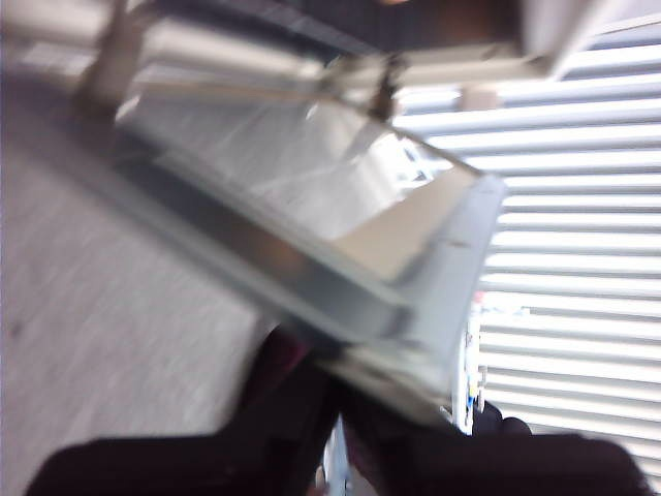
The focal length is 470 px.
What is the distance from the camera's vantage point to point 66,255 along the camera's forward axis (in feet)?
0.673

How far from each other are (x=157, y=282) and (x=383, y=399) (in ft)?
0.663

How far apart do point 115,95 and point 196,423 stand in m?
0.205

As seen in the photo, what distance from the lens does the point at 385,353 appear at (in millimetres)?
105

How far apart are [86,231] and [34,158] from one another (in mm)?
39

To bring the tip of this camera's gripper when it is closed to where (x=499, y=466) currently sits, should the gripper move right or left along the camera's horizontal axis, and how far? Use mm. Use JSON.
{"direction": "right", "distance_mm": 17}

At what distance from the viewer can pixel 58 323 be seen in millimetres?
204

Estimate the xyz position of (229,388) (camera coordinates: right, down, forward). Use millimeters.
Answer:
(-77, 99, 335)

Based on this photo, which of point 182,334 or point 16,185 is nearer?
point 16,185

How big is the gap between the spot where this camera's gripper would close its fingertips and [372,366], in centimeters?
2.4

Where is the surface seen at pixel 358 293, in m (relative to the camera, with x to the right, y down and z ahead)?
(0.005, 0.012, 0.122)

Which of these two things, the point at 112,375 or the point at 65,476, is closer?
the point at 65,476

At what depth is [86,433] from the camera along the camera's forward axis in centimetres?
22.4

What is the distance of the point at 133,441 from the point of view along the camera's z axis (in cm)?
5.7

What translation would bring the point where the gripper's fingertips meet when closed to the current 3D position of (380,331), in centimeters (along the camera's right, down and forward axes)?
(0.9, -1.0, -1.2)

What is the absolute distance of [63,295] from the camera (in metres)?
0.205

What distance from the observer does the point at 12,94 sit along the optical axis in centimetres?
17.8

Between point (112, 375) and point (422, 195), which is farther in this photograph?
point (112, 375)

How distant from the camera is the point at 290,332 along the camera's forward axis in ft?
0.360

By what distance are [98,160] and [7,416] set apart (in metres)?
0.111

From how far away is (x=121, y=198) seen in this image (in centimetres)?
14.5

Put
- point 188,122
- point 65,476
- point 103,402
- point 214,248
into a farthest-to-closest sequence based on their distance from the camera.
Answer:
point 188,122 → point 103,402 → point 214,248 → point 65,476

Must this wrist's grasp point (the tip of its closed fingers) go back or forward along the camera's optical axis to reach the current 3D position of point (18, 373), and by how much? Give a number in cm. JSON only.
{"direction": "forward", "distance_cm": 6.5}

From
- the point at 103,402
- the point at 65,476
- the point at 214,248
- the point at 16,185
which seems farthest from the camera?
the point at 103,402

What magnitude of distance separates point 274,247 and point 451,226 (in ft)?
0.251

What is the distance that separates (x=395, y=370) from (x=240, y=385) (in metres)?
0.271

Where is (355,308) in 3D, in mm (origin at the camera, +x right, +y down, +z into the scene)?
(4, 15, 116)
